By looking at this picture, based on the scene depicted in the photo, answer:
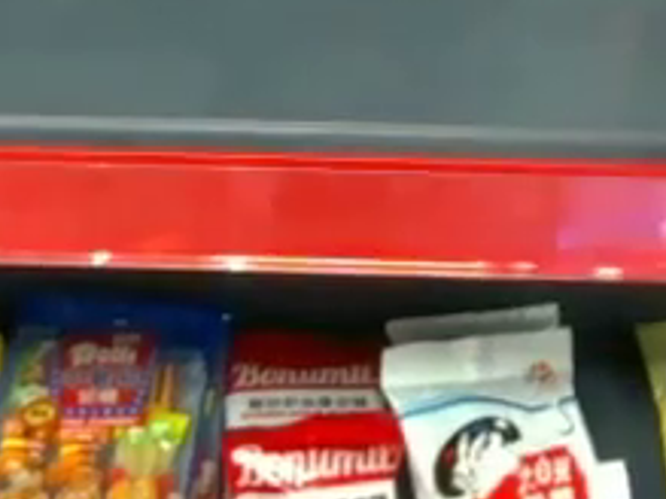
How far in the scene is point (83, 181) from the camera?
1.098ft

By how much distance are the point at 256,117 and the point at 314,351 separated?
0.459 m

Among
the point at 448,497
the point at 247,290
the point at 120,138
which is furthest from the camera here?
the point at 247,290

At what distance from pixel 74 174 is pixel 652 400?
0.581m

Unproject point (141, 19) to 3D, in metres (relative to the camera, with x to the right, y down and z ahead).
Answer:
(-0.076, -0.090, 0.393)

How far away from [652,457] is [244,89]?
51.7 cm

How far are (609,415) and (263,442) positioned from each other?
0.272 meters

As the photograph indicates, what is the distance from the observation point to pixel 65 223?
1.117 ft

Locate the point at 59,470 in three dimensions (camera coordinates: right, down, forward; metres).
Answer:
(-0.190, 0.153, 0.680)

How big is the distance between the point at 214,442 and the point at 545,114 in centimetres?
44.8

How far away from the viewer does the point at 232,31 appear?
0.387m

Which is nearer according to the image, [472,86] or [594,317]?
[472,86]

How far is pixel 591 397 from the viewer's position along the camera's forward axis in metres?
0.787

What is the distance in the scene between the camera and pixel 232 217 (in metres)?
0.339

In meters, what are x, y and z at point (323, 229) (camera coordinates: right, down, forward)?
(-0.004, -0.006, 0.342)

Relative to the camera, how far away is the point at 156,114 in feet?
1.128

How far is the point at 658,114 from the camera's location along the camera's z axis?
0.350 metres

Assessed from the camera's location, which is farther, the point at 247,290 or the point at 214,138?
the point at 247,290

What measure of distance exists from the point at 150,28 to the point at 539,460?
43.8cm

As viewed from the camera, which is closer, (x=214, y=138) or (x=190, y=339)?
(x=214, y=138)

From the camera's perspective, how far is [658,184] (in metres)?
0.336

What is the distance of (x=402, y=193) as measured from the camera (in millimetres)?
338

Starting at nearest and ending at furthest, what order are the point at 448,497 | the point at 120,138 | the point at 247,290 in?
1. the point at 120,138
2. the point at 448,497
3. the point at 247,290
